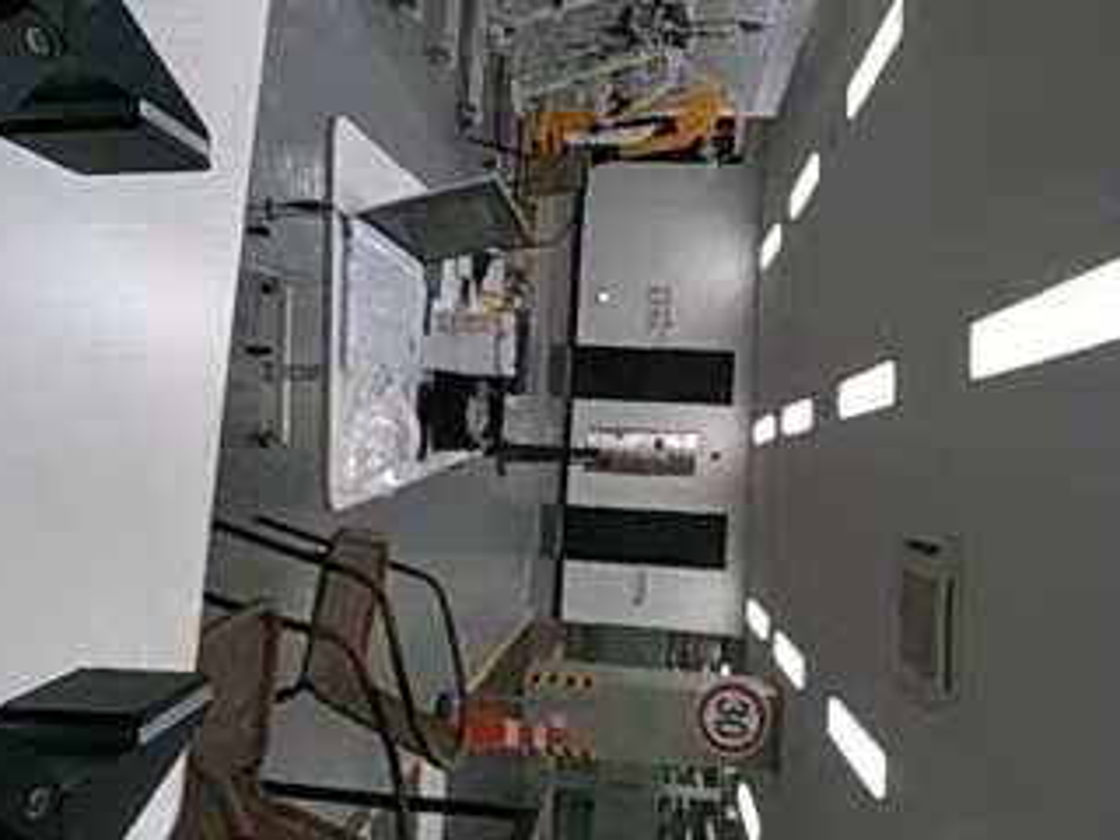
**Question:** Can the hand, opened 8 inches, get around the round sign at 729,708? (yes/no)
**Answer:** No.

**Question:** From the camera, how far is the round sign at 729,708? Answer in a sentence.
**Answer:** In this image, the depth of the round sign at 729,708 is roughly 460.7 centimetres.

